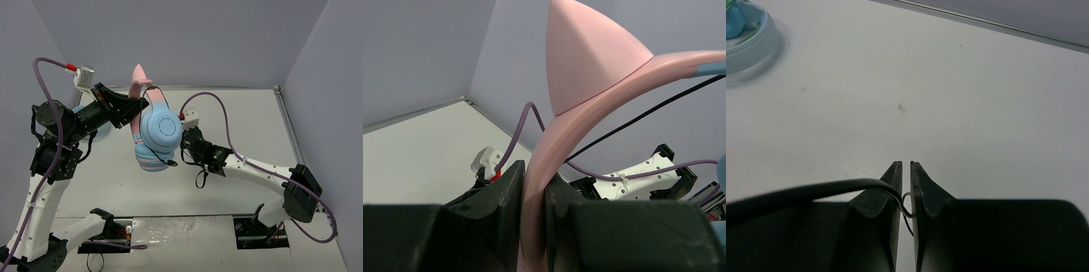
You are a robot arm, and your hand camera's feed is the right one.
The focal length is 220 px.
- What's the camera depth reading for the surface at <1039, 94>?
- 42.0cm
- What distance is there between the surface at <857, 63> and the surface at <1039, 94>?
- 36.1cm
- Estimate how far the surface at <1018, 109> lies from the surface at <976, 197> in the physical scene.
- 18.5cm
